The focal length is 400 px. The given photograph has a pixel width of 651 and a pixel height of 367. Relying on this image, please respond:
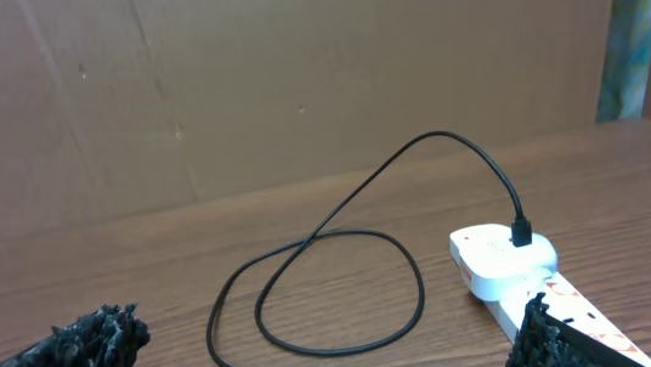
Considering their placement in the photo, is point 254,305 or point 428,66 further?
point 428,66

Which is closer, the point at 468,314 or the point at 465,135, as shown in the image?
the point at 468,314

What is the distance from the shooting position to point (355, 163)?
640 millimetres

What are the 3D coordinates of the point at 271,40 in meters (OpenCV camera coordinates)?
(-0.076, -0.203, 0.560)

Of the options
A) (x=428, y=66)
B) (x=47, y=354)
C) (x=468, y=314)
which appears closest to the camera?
(x=47, y=354)

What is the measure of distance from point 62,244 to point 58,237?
0.112ft

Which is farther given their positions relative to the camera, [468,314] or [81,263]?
[81,263]

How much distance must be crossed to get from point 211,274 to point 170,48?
1.063ft

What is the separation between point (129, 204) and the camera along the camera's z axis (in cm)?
63.7

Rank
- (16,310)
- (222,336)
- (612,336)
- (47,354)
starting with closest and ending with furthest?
1. (47,354)
2. (612,336)
3. (222,336)
4. (16,310)

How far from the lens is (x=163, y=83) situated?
22.49 inches

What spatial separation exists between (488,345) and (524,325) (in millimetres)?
238

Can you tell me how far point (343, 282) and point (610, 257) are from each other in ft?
0.824

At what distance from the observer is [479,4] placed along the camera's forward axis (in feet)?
1.834

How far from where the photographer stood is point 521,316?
11.33 inches

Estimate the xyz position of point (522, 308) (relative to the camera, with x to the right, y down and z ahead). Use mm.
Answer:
(148, 94, 293)

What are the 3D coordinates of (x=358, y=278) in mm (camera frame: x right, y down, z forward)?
(34, 96, 397)

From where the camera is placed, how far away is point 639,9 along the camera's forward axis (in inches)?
22.83

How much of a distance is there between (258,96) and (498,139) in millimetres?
392

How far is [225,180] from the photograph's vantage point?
635 mm

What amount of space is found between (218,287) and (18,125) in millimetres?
418

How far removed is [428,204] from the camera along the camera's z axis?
1.653 ft

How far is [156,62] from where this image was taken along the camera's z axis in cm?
56.0
